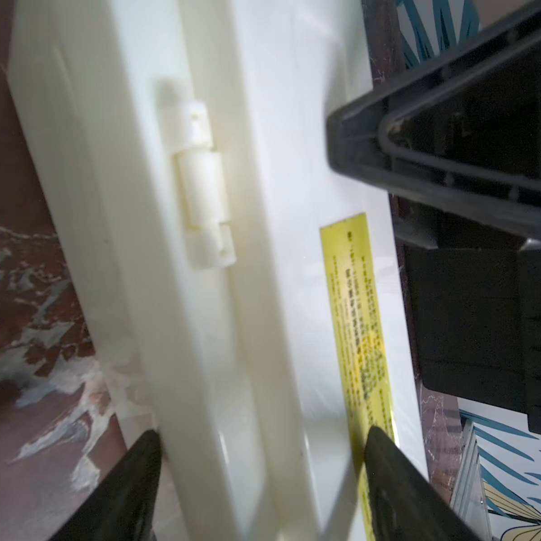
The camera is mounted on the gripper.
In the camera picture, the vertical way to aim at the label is up.
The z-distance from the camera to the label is 9.2 centimeters.
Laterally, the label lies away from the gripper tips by 2.7 centimeters right.
